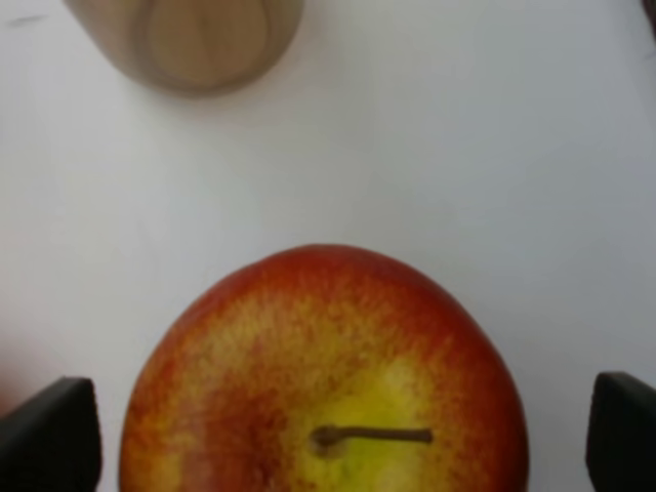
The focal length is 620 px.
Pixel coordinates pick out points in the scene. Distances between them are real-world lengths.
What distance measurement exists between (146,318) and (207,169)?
0.05 m

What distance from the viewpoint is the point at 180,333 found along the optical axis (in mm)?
107

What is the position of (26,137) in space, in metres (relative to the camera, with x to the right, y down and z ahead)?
(-0.087, -0.033, 0.181)

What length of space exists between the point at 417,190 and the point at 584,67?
6.4 cm

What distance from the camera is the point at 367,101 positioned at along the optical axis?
18.5 cm

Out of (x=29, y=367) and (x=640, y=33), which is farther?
(x=640, y=33)

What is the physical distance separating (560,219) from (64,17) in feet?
0.52

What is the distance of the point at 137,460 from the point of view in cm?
10.0

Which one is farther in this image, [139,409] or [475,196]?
[475,196]

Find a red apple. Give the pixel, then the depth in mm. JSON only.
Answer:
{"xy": [323, 380], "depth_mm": 104}

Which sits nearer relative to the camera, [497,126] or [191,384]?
[191,384]

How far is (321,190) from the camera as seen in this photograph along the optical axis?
0.585 ft

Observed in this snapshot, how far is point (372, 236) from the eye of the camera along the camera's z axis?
0.17m

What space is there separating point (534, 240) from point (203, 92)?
0.10 meters

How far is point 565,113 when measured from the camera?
0.18m

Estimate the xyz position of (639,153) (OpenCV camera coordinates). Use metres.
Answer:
(0.090, -0.028, 0.180)

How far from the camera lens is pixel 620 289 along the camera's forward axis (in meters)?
0.17

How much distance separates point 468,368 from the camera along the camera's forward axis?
10.6 centimetres
